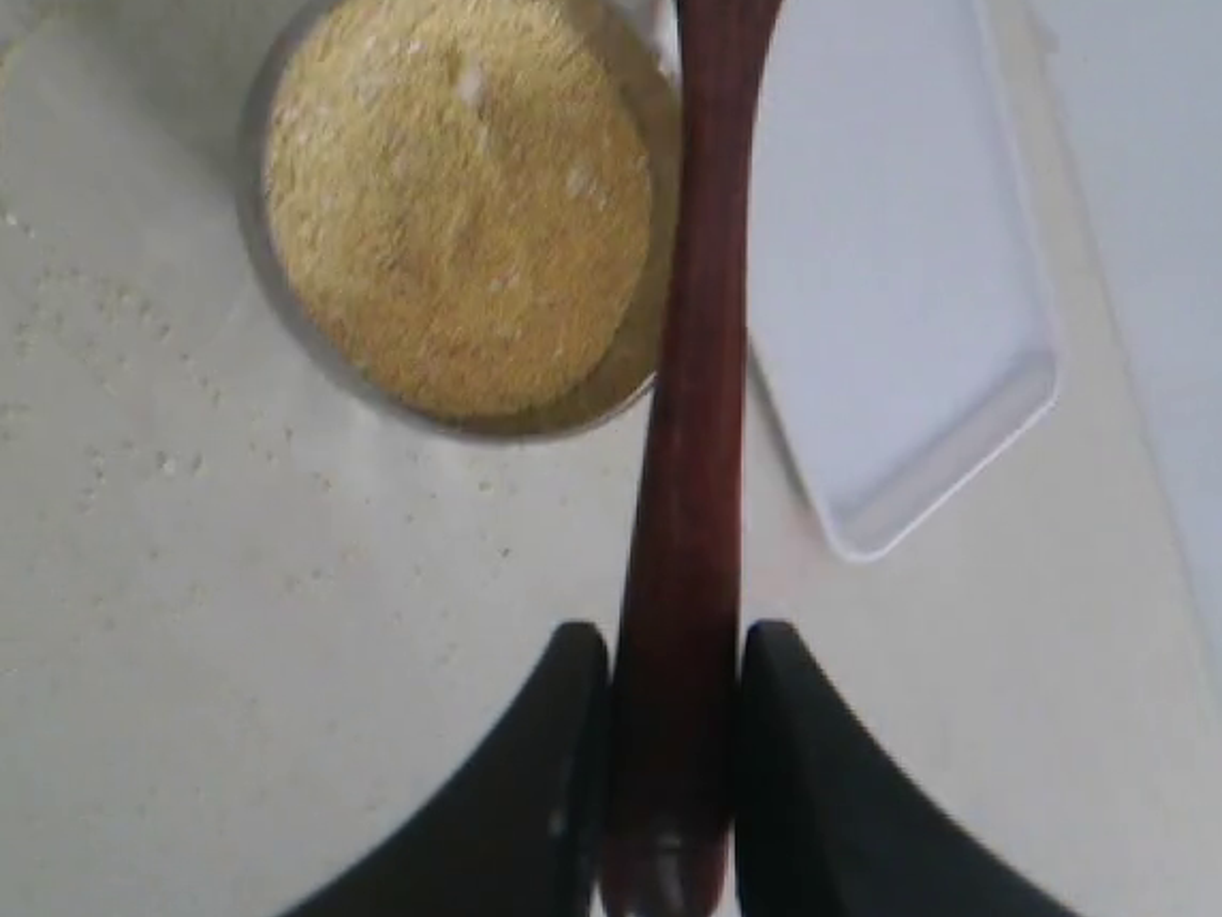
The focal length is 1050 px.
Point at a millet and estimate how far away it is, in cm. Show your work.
Position in the image: (458, 184)
Edge pixels: (329, 15), (594, 369)
Size in pixels = sqrt((594 - 329)^2 + (369 - 15)^2) = 442 px
Actual size ≈ 12.3 cm
Depth = focal length * actual size / size in pixels = 1050 * 12.3 / 442 = 29.2 cm
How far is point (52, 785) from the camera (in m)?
0.281
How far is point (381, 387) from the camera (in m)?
0.281
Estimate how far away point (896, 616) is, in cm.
49.9
